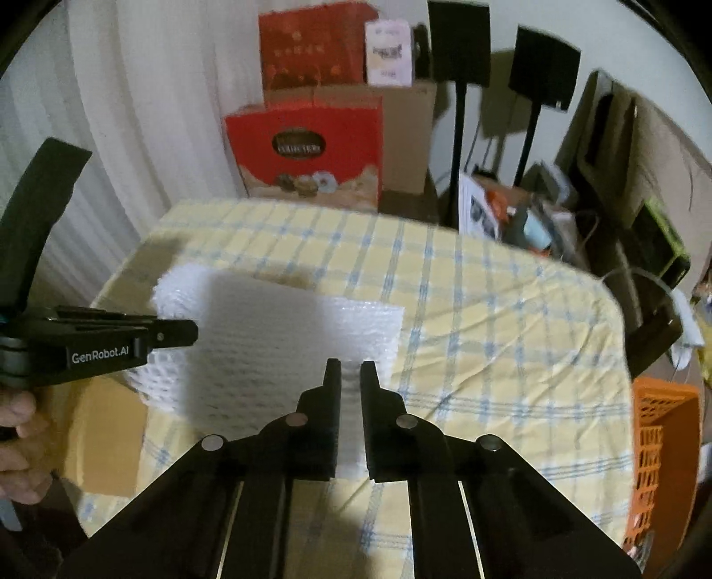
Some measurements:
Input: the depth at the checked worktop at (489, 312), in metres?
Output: 0.20 m
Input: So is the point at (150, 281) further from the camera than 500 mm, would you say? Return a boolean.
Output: false
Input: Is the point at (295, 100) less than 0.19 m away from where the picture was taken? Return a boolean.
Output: false
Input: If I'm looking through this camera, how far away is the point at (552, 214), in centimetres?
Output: 50 cm
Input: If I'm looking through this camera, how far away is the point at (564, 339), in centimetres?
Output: 17 cm
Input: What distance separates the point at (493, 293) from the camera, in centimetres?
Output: 21 cm
